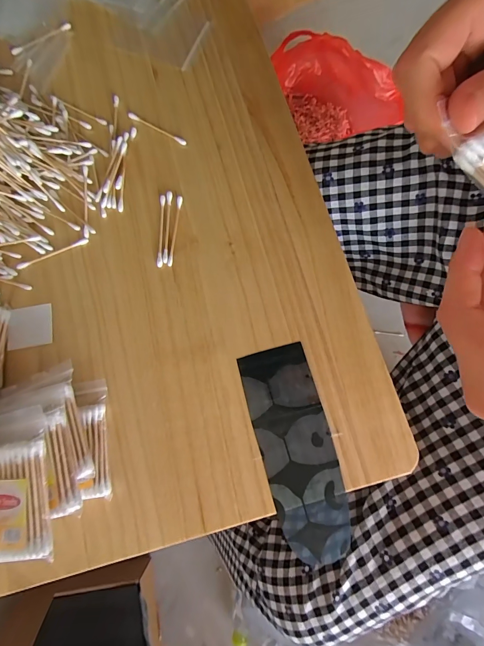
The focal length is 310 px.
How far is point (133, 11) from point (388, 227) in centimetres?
38.7

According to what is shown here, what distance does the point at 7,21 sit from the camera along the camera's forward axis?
36.5 centimetres

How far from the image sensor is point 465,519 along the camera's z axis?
262 mm

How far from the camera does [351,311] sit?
28.4cm

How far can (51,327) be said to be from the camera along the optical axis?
11.43 inches

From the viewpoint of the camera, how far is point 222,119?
1.075 ft

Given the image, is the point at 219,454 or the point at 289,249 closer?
the point at 219,454

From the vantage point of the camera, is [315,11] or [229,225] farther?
[315,11]

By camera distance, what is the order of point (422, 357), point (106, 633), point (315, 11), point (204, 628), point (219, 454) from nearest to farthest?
point (219, 454) < point (422, 357) < point (106, 633) < point (204, 628) < point (315, 11)

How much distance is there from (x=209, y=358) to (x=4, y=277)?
8.35 inches

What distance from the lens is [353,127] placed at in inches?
36.86

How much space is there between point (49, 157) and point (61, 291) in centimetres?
13.3

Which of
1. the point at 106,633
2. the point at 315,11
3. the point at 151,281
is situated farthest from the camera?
the point at 315,11

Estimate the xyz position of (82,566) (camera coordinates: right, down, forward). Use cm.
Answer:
(-12.8, 19.5, 25.0)

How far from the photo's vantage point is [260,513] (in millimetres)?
254

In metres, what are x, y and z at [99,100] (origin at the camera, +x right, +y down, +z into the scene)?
(-0.154, -0.239, 0.335)

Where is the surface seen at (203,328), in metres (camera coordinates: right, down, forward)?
(-0.035, 0.005, 0.283)

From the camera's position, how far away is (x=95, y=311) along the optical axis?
0.292 metres

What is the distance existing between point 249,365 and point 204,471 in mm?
96

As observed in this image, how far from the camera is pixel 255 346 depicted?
280mm

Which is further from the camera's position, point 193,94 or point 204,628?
point 204,628

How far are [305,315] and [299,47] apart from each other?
2.570 ft

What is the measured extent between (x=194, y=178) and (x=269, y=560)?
0.399 meters
